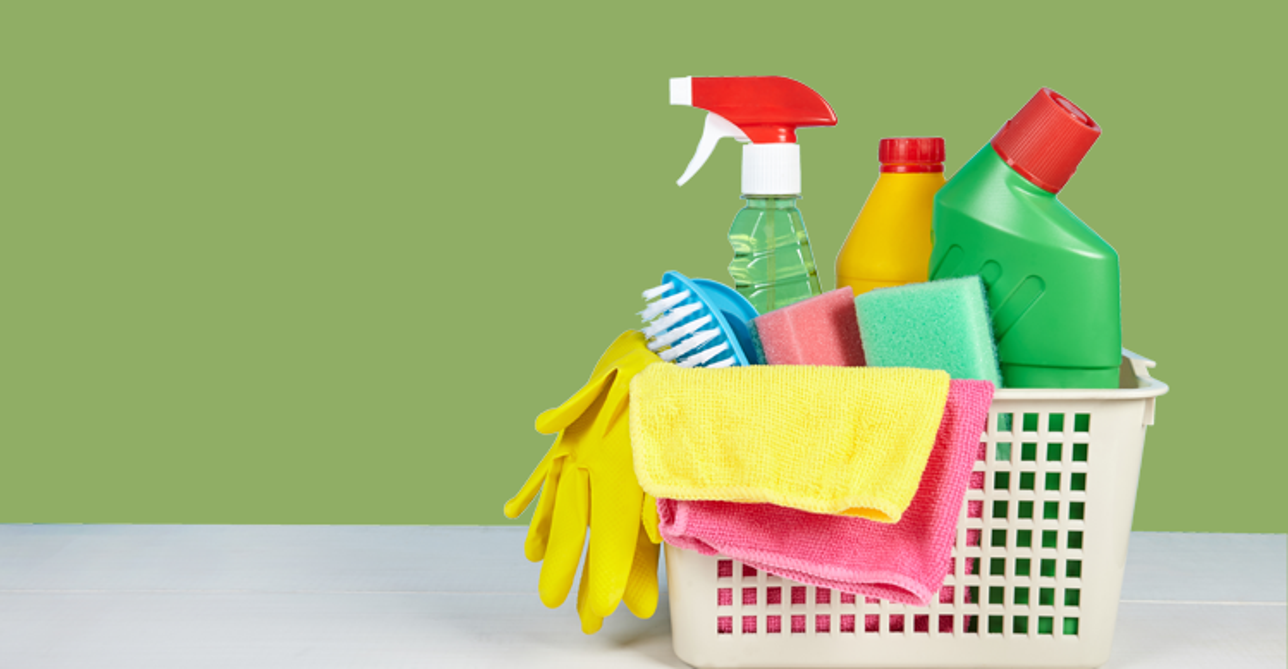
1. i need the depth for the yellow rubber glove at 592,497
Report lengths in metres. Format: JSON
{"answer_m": 1.203}
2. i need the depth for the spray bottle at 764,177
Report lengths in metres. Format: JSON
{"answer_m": 1.281}
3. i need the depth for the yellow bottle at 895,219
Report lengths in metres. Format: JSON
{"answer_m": 1.280}
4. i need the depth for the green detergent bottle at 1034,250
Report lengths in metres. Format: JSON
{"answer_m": 1.154}
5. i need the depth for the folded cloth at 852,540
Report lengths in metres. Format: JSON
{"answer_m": 1.112}
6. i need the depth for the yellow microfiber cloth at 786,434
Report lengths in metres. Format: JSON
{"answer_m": 1.095}
